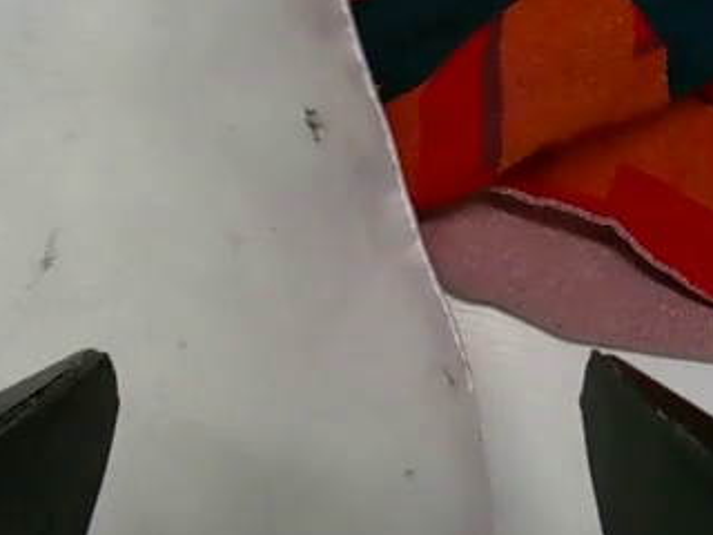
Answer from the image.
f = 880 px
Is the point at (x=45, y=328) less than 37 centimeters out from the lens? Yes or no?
Yes
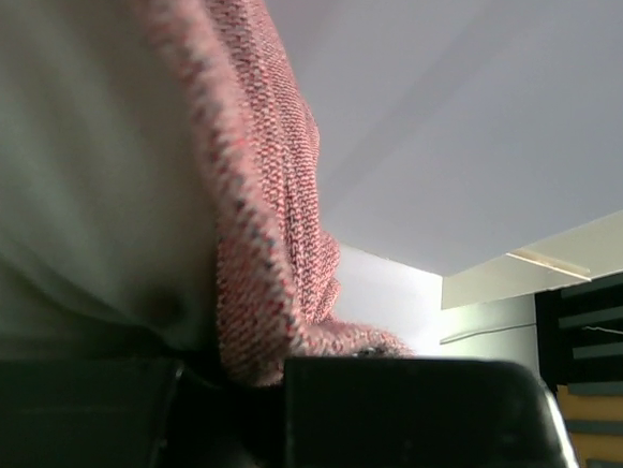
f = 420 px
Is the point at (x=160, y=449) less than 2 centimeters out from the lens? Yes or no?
No
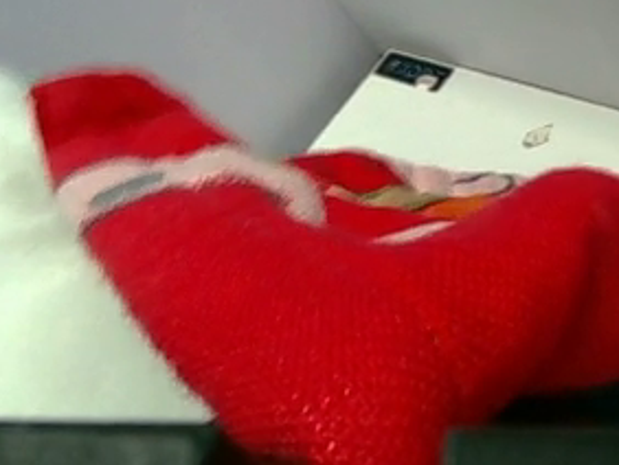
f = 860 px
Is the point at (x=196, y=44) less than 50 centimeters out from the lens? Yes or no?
No
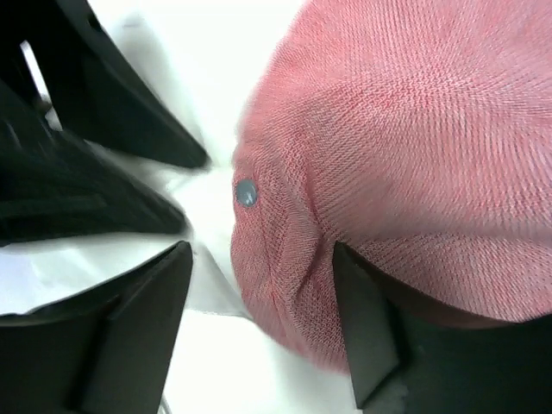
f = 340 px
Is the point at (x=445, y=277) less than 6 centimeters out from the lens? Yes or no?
No
